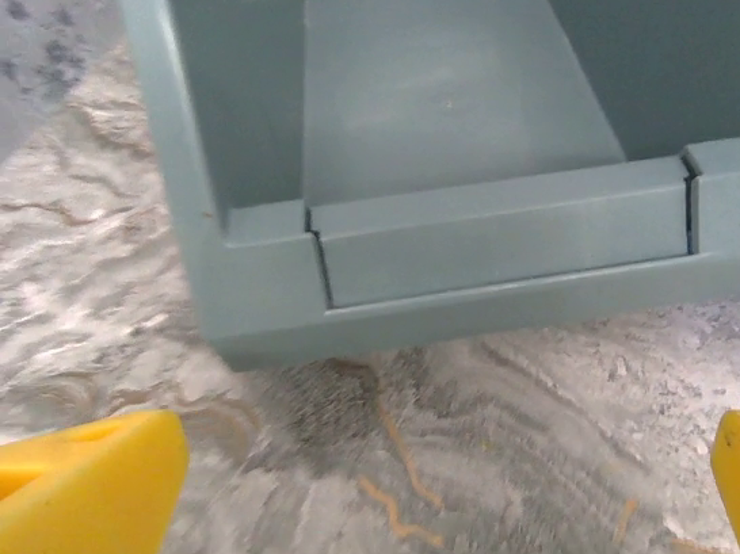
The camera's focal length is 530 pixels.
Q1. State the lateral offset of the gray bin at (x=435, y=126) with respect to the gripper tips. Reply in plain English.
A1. Probably 5 millimeters left.

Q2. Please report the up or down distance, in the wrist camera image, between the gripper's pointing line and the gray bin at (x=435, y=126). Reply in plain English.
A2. You need 17 millimeters up.

